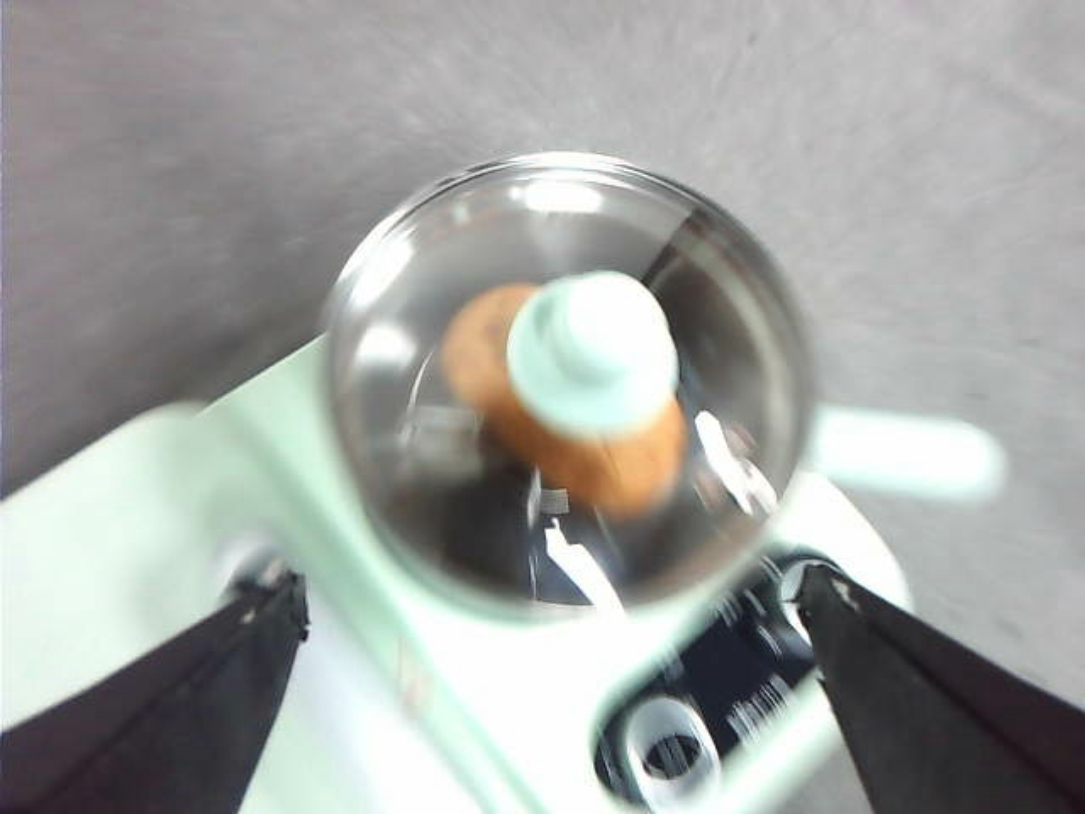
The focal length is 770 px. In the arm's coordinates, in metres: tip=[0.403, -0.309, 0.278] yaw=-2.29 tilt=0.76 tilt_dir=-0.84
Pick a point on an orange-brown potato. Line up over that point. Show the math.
Orange-brown potato: at (628, 467)
Spot straight below the gripper: (501, 674)
Offset right in the picture: about 0.034 m
Offset up in the picture: about 0.057 m
Picture right, in the arm's axes = (cos(yaw), sin(yaw)) = (cos(-2.29), sin(-2.29)) = (-0.659, -0.752)
Picture up, in the arm's axes = (-sin(yaw), cos(yaw)) = (0.752, -0.659)
Move = offset right * picture right + offset up * picture up = 0.034 * (-0.659, -0.752) + 0.057 * (0.752, -0.659) = (0.020, -0.063) m
New position = tip + move = (0.403, -0.309) + (0.020, -0.063) = (0.423, -0.372) m
Distance to move = sqrt(0.020^2 + (-0.063)^2) = 0.066 m
Lined up already (within 0.02 m)? 0.066 >= 0.02, so no
